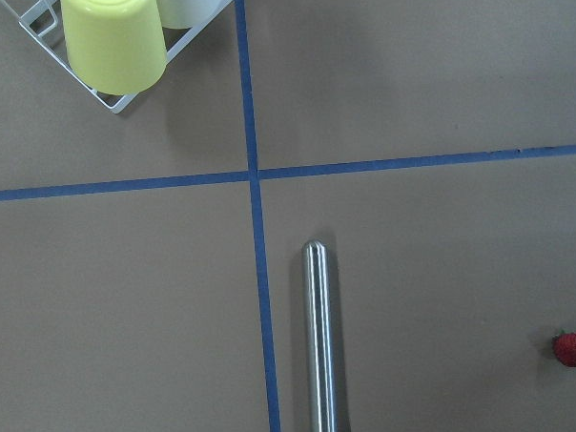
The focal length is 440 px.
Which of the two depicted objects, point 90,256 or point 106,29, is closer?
point 106,29

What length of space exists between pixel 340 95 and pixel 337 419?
0.308m

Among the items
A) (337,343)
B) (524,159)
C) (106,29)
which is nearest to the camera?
(106,29)

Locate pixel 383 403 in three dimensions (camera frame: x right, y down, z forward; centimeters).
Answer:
(8.9, 17.5, 41.1)

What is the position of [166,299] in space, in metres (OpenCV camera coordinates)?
(-0.114, 0.079, 0.416)

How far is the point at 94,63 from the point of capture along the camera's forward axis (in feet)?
1.081

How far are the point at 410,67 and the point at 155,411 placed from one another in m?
0.415

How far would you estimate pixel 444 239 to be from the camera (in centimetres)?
43.3

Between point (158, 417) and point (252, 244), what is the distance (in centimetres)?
17.9

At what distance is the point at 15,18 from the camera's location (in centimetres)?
44.5

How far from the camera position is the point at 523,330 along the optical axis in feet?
1.390

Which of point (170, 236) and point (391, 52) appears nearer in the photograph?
point (170, 236)

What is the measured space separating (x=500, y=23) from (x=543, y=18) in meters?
0.047

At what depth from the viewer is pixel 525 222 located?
43.7 centimetres

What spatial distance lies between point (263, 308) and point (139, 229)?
0.140 metres

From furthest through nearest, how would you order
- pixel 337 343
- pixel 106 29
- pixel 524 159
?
pixel 524 159, pixel 337 343, pixel 106 29

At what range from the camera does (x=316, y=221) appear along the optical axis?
1.412ft

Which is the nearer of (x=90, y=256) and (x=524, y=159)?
(x=90, y=256)

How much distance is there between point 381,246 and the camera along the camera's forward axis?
43.0 centimetres

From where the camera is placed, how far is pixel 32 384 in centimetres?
40.2

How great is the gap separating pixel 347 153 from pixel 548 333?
0.851ft

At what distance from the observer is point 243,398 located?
0.407 m

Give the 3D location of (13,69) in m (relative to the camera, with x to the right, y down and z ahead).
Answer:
(-0.272, -0.146, 0.439)
